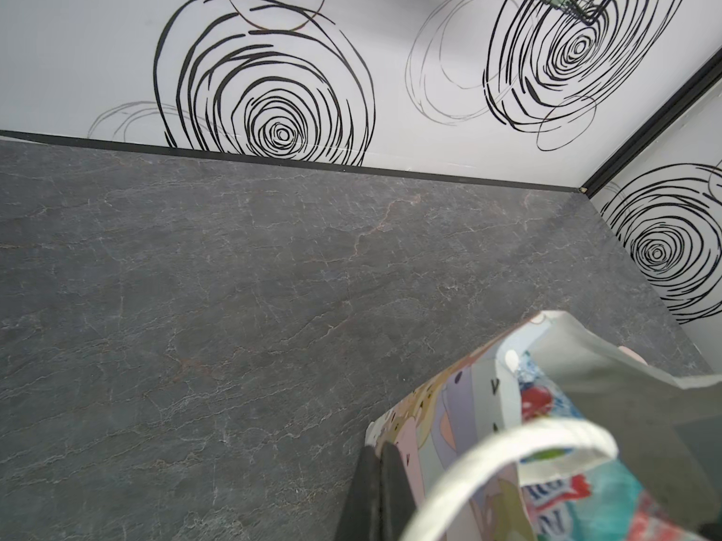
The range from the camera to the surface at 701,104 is 589 mm.
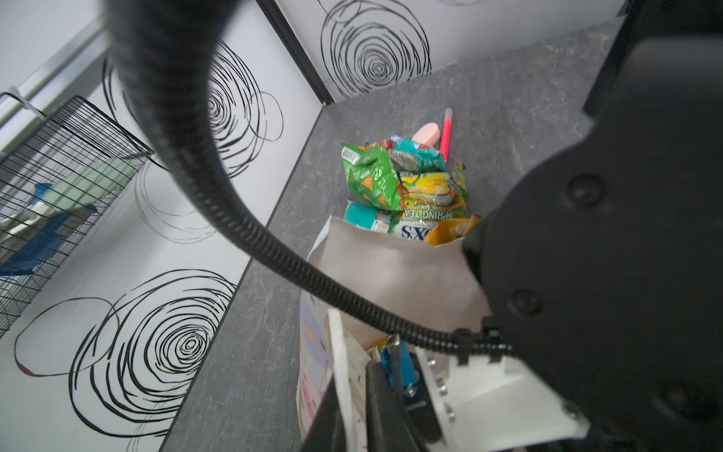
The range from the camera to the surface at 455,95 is 545 mm.
